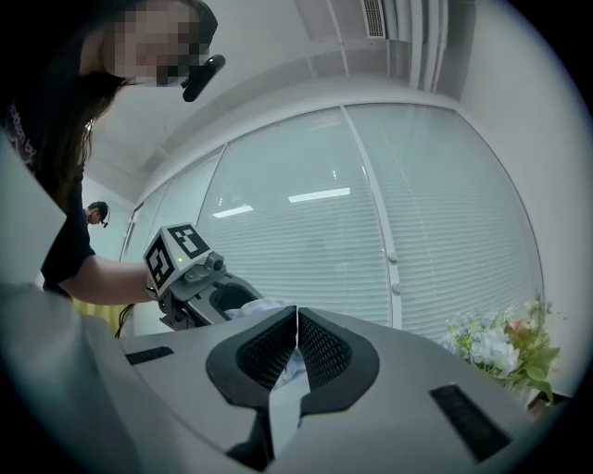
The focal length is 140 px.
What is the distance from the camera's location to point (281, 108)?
99.4 cm

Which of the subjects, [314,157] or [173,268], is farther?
[314,157]

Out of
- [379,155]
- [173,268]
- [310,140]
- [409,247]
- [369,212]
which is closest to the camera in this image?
[173,268]

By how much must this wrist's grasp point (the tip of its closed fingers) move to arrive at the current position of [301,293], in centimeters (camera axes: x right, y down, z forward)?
(2.3, 14.6, 36.9)

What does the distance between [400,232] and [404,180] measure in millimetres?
255

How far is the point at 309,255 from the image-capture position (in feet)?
1.685

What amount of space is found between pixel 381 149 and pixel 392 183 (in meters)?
0.228

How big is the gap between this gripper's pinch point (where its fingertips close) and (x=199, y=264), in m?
0.148

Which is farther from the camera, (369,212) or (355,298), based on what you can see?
(369,212)

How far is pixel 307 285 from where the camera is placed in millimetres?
479

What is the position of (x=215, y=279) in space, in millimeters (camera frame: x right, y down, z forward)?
(-125, 65, 191)

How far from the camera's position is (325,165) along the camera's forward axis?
2.092 ft

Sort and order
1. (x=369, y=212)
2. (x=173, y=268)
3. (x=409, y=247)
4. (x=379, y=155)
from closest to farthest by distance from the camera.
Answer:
(x=173, y=268)
(x=409, y=247)
(x=369, y=212)
(x=379, y=155)

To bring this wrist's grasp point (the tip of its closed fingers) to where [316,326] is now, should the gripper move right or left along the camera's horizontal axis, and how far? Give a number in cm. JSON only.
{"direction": "right", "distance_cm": 1.9}

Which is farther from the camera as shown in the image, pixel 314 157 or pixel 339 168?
pixel 314 157

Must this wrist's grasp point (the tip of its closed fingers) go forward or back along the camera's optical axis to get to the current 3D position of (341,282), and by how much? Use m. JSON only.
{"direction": "forward", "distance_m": 0.344}

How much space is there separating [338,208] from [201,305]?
1.740 feet

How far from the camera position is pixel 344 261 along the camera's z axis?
0.473m

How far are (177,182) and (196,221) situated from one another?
2.773 feet

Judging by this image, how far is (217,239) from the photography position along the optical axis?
26.36 inches

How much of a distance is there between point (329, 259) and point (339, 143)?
24.55 inches

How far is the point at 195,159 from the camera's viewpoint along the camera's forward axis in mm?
1144

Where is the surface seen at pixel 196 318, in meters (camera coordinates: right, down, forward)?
(-0.128, 0.105, 0.141)

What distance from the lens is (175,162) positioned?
144.1 cm

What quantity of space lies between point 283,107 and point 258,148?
23.31 inches

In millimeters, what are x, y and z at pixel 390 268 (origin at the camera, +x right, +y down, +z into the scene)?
(313, 108, 413)

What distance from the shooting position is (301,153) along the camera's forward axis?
0.713m
